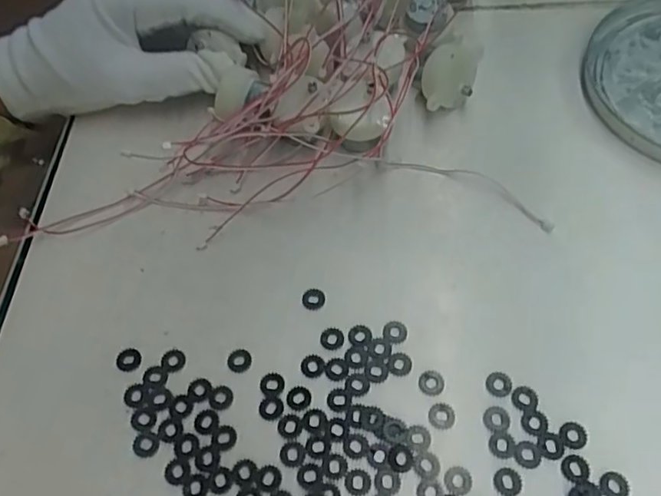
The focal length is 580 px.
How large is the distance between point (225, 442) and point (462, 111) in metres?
0.211

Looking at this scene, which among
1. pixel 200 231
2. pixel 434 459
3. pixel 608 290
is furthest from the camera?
pixel 200 231

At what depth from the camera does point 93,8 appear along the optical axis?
1.013 feet

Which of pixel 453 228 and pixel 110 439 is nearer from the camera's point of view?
pixel 110 439

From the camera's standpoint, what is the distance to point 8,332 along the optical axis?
0.888ft

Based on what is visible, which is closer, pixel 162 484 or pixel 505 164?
pixel 162 484

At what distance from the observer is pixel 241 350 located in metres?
0.263

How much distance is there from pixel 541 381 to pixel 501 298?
41 mm

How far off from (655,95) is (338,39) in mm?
177

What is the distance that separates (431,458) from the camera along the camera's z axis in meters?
0.236

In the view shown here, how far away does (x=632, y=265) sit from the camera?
272mm

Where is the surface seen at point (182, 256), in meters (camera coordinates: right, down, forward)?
(-0.074, 0.004, 0.290)

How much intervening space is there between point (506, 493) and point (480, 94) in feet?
0.667

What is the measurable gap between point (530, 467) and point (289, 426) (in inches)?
3.85

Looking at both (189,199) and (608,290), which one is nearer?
(608,290)

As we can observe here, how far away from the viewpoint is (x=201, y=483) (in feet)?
0.776

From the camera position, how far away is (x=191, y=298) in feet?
0.915

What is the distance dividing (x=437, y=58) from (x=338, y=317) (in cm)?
14.7

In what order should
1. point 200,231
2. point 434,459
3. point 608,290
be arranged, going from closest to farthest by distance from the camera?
point 434,459
point 608,290
point 200,231

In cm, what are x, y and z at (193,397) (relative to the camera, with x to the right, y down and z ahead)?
(-5.9, 6.5, 25.4)

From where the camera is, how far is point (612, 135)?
0.307 m

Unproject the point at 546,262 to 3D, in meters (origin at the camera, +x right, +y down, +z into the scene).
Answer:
(0.102, 0.007, 0.276)

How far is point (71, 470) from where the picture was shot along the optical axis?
241 mm
